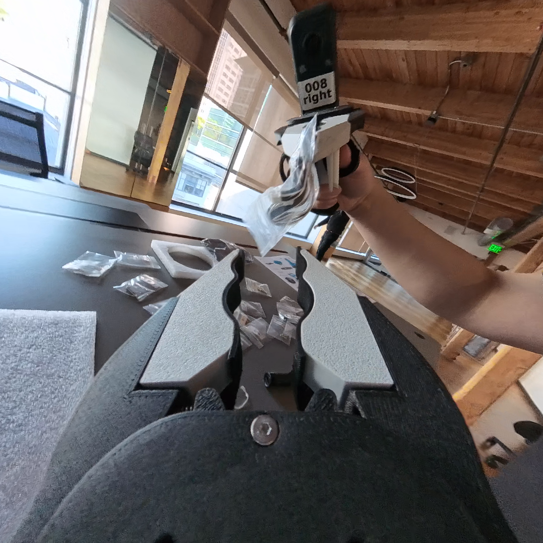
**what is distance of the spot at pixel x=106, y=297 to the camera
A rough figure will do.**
Approximately 28 cm

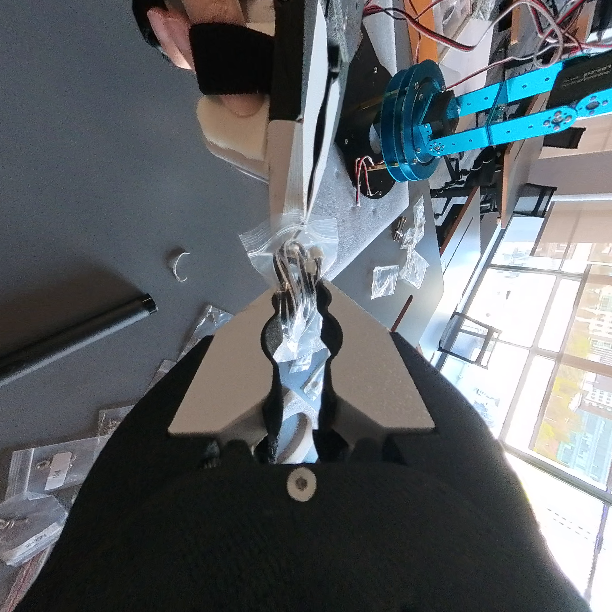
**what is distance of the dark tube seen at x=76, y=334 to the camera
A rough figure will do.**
Approximately 18 cm

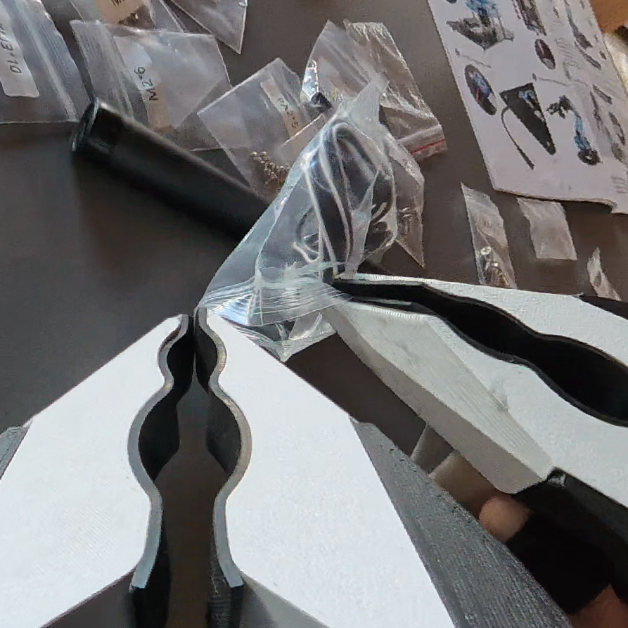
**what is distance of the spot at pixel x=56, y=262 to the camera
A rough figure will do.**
Approximately 14 cm

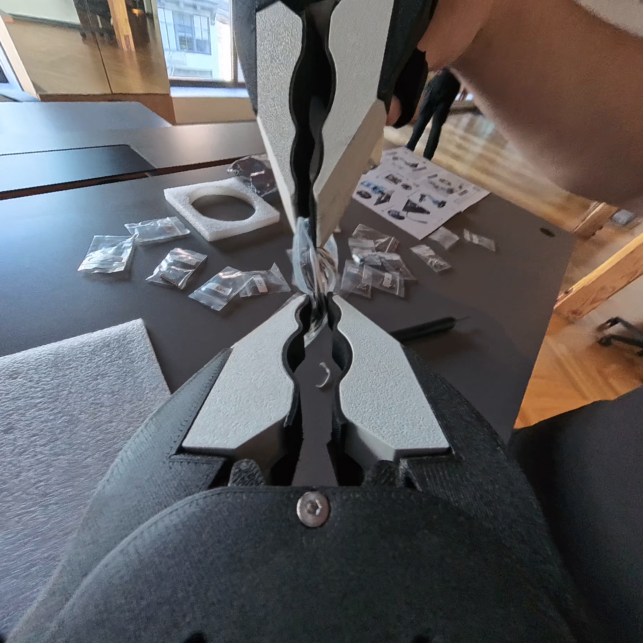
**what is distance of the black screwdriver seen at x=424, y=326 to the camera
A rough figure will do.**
Approximately 32 cm

